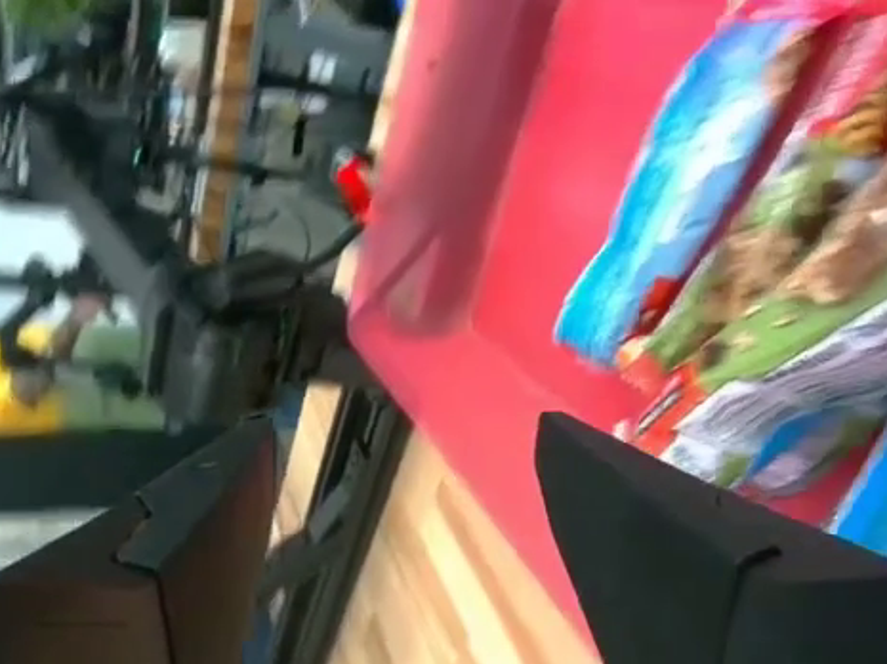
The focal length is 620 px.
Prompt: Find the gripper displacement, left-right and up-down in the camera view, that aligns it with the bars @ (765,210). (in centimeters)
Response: 9.5 right, 3.0 up

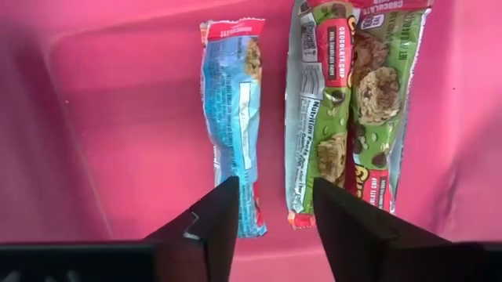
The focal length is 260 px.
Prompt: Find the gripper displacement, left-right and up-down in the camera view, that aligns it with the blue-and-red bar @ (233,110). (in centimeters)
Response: 2.1 left, 2.6 up

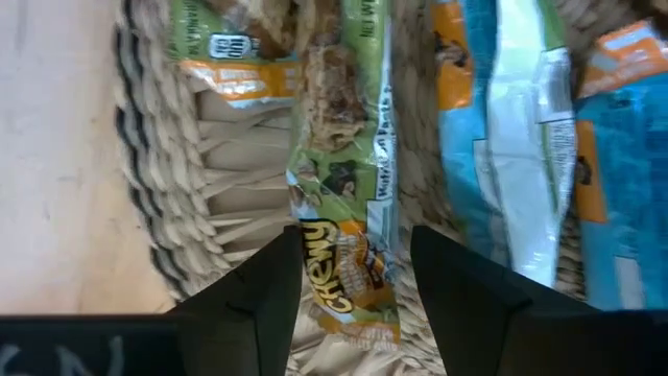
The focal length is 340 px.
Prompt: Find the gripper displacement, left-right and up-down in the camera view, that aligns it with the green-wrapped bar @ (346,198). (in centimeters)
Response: 0.6 left, 1.9 up

